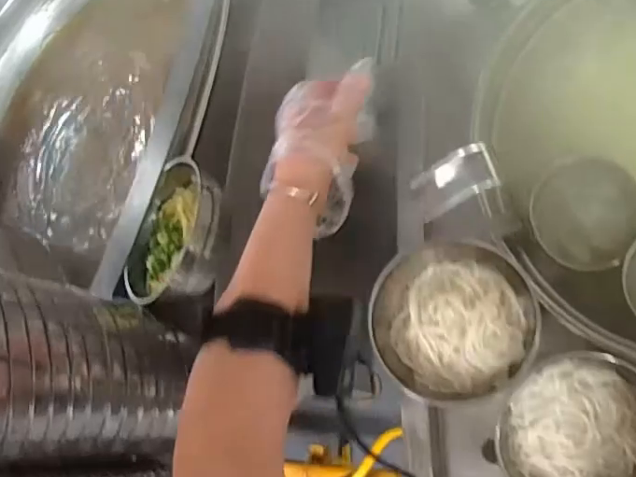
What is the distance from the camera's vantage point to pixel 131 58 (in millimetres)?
1100

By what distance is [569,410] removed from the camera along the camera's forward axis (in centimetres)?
47.0

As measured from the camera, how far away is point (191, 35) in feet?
2.23

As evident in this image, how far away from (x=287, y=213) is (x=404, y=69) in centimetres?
36.2

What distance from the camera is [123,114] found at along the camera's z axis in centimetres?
106.7

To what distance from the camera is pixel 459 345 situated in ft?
1.73

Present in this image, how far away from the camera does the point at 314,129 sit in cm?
44.3

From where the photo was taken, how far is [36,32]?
131.1cm

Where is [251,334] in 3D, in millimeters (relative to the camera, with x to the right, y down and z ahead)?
(-46, 61, 373)

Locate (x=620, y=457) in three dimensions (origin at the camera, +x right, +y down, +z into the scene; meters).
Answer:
(0.260, 0.210, 0.448)

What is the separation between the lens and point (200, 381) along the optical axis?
343 millimetres

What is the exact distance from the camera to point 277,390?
0.35 m

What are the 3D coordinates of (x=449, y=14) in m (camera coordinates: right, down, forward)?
(0.156, -0.286, 0.684)
